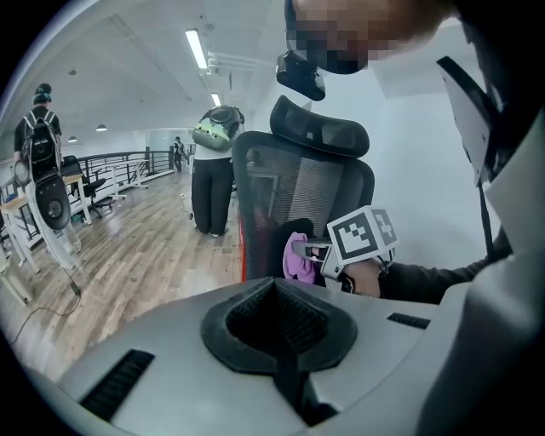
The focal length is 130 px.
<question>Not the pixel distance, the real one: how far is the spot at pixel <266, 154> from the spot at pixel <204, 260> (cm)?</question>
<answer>127.2 centimeters.</answer>
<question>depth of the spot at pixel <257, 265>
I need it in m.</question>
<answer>0.350 meters.</answer>
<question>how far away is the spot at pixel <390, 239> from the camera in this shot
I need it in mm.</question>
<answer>126 millimeters.</answer>
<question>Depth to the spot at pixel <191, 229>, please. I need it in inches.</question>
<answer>64.2 inches.</answer>
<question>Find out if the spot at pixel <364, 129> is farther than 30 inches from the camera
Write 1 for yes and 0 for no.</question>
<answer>0</answer>
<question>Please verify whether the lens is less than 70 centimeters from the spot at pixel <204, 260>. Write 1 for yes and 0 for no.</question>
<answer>0</answer>
